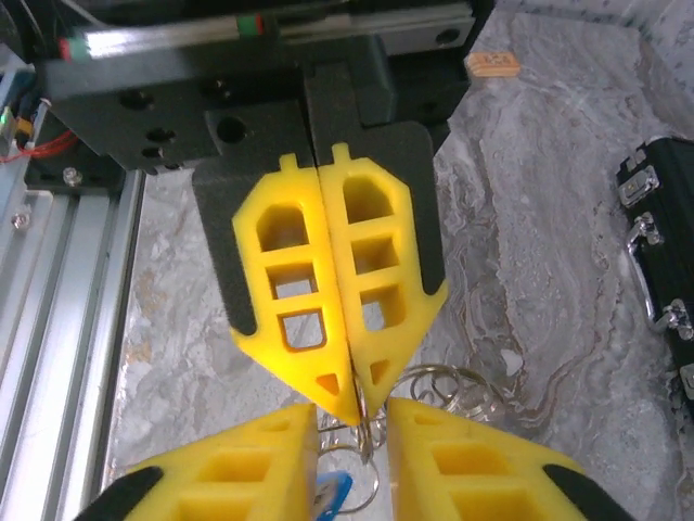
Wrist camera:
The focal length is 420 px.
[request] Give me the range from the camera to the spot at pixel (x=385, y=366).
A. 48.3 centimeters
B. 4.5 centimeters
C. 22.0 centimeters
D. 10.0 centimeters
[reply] D
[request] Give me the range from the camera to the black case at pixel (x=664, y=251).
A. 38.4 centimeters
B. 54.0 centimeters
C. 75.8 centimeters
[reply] A
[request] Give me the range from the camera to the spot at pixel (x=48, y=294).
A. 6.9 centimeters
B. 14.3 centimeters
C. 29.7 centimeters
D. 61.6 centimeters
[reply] C
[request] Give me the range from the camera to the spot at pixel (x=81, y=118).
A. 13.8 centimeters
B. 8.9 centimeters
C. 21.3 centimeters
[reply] B
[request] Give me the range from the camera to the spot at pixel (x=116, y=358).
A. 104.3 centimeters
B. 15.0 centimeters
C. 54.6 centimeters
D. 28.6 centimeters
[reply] D
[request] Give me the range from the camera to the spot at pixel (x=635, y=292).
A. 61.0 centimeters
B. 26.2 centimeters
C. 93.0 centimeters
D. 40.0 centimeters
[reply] D
